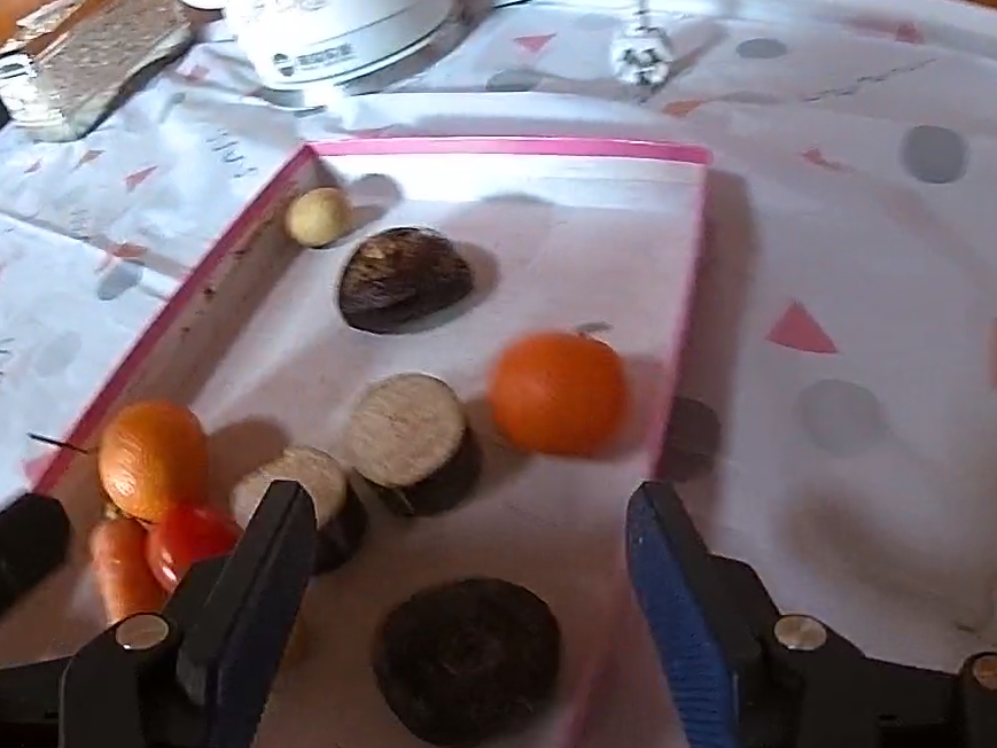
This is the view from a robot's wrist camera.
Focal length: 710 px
Rotate the picture 90 degrees clockwise: which edge, top or bottom, is the tomato seen at (x=194, y=532) now closer to?
top
Trimming a strip off just one side edge, which side, right or left, would you crop to cut out the tomato seen at (x=194, y=532) but keep the orange seen at (x=557, y=387)?
left
If you nudge a selection box from the carrot seen at (x=117, y=543) to the orange seen at (x=557, y=387) on this image using arrow keys, do you press right or left?
right
Scanning upward from the bottom edge of the image, which of the orange seen at (x=557, y=387) or the tomato seen at (x=194, y=532) do you hit last?
the orange
